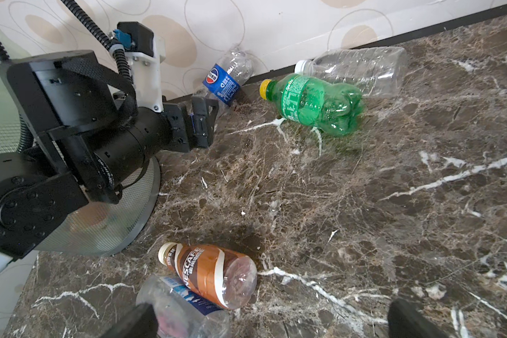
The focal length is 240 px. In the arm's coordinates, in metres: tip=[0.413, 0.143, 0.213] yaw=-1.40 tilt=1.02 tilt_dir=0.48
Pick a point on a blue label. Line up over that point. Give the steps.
Blue label: at (218, 81)
Going straight down, the gripper lands at: (352, 311)
Gap right in the picture ≈ -0.166 m
Gap up in the picture ≈ 0.336 m
Picture right, in the arm's axes = (cos(yaw), sin(yaw)) = (cos(-1.40), sin(-1.40)) = (0.170, -0.985)
Picture up, in the arm's axes = (-sin(yaw), cos(yaw)) = (0.985, 0.170)
Move = gap right × picture right + gap up × picture up = -0.166 × (0.170, -0.985) + 0.336 × (0.985, 0.170) = (0.303, 0.221) m
Target = tip + move = (0.413, 0.143) + (0.303, 0.221) = (0.716, 0.364) m
Length of the move = √(0.303² + 0.221²) = 0.375 m
Lined up already (within 0.02 m)? 0.375 ≥ 0.02, so no
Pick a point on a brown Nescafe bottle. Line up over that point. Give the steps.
Brown Nescafe bottle: at (216, 271)
Going straight down, the gripper lands at: (352, 311)
Gap right in the picture ≈ -0.130 m
Gap up in the picture ≈ 0.038 m
Picture right, in the arm's axes = (cos(yaw), sin(yaw)) = (cos(-1.40), sin(-1.40)) = (0.170, -0.985)
Picture up, in the arm's axes = (-sin(yaw), cos(yaw)) = (0.985, 0.170)
Move = gap right × picture right + gap up × picture up = -0.130 × (0.170, -0.985) + 0.038 × (0.985, 0.170) = (0.015, 0.135) m
Target = tip + move = (0.413, 0.143) + (0.015, 0.135) = (0.428, 0.278) m
Length of the move = √(0.015² + 0.135²) = 0.136 m
Lined up already (within 0.02 m)? 0.136 ≥ 0.02, so no
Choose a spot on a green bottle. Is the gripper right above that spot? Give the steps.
Green bottle: at (323, 105)
Going straight down, the gripper lands at: (352, 311)
Gap right in the picture ≈ 0.008 m (measured parallel to the ground, though from here the point appears left of the landing spot)
Gap up in the picture ≈ 0.214 m
Picture right, in the arm's axes = (cos(yaw), sin(yaw)) = (cos(-1.40), sin(-1.40)) = (0.170, -0.985)
Picture up, in the arm's axes = (-sin(yaw), cos(yaw)) = (0.985, 0.170)
Move = gap right × picture right + gap up × picture up = 0.008 × (0.170, -0.985) + 0.214 × (0.985, 0.170) = (0.212, 0.029) m
Target = tip + move = (0.413, 0.143) + (0.212, 0.029) = (0.625, 0.172) m
Length of the move = √(0.212² + 0.029²) = 0.214 m
Lined up (within 0.02 m)? 0.214 ≥ 0.02, so no
